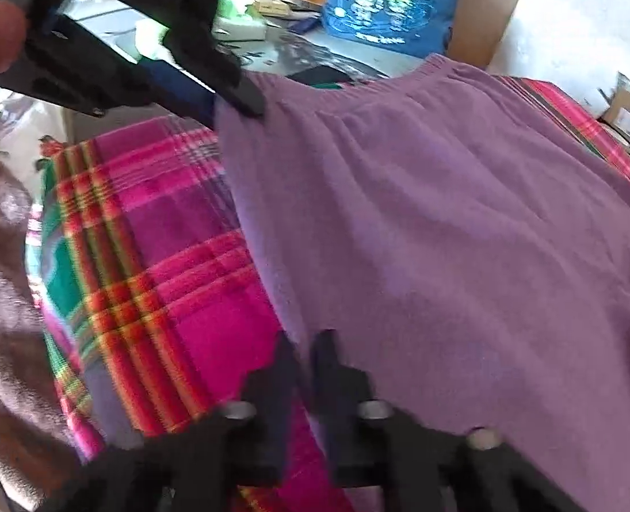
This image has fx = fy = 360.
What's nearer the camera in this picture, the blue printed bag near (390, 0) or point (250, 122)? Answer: point (250, 122)
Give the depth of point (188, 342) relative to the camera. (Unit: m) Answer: 0.122 metres
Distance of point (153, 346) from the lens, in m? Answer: 0.117 metres
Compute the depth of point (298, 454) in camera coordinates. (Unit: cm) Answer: 10.7 centimetres
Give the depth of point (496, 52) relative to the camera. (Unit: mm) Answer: 1200 millimetres
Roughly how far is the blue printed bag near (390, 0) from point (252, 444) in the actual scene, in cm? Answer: 73.7 centimetres
